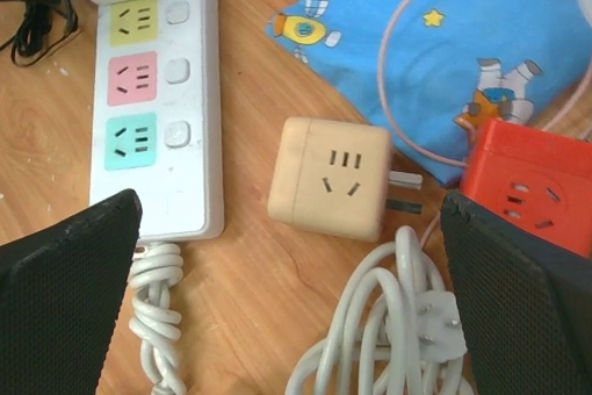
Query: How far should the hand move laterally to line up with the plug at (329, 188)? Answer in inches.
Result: 0.6 in to the right
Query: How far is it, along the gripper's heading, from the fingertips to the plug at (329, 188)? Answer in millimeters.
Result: 61 mm
